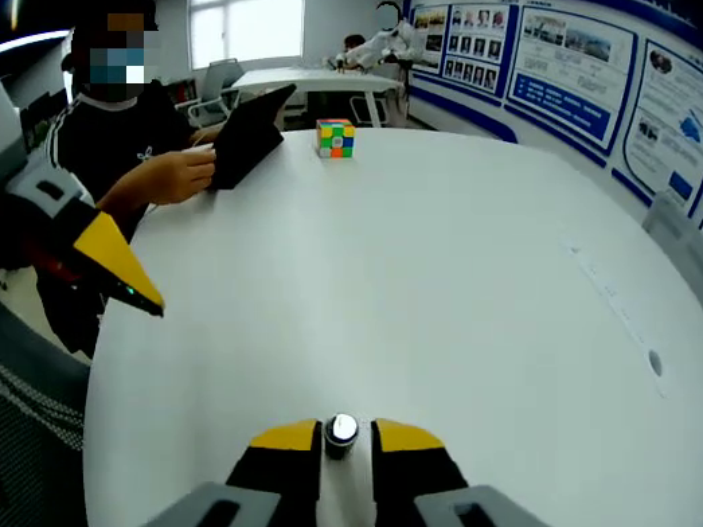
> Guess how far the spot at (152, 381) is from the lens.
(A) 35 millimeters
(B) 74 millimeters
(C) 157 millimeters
C
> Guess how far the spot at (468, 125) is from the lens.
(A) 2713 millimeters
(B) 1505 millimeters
A
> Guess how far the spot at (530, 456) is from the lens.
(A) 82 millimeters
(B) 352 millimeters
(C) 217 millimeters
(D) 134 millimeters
D
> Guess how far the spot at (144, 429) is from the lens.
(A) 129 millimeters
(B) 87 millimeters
A
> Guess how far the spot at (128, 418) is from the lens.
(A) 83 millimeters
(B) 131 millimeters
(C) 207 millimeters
B
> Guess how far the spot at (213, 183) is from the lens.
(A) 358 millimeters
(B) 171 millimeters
A
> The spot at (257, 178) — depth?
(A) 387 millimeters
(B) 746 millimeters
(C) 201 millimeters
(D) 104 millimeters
A
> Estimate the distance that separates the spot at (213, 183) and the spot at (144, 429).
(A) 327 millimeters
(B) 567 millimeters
A
